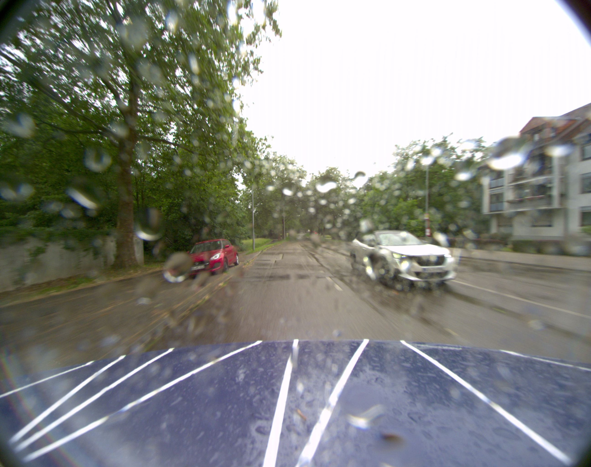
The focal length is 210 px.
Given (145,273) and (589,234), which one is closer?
(145,273)

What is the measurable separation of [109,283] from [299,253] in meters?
10.5

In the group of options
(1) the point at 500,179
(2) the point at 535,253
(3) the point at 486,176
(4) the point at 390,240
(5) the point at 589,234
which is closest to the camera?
(4) the point at 390,240

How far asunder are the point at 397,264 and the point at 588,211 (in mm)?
24029

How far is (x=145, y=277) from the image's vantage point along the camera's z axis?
982 centimetres

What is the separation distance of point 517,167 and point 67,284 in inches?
1406

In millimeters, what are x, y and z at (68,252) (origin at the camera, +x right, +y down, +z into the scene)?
(-9840, 716, 8941)

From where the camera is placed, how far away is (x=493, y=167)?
2362cm

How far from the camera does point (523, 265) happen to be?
9.61 meters

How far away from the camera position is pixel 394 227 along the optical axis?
101 feet

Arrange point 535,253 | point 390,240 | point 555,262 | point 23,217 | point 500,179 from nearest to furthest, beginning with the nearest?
1. point 390,240
2. point 555,262
3. point 535,253
4. point 23,217
5. point 500,179

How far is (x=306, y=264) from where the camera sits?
1030 cm

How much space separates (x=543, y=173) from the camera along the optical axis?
1851 centimetres

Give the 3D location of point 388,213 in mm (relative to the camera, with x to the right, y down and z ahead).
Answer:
(13038, -3125, 29477)

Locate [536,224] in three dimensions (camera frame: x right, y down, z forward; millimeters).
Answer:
(23590, -1104, 20382)

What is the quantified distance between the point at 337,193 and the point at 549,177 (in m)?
32.8

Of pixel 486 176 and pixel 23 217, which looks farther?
pixel 486 176

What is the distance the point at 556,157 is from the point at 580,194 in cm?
356

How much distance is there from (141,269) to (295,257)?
28.1 ft

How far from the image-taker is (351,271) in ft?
26.8

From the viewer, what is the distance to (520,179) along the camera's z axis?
828 inches

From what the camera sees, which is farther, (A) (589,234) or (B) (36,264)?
(A) (589,234)

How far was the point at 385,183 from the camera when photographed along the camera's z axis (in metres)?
31.1
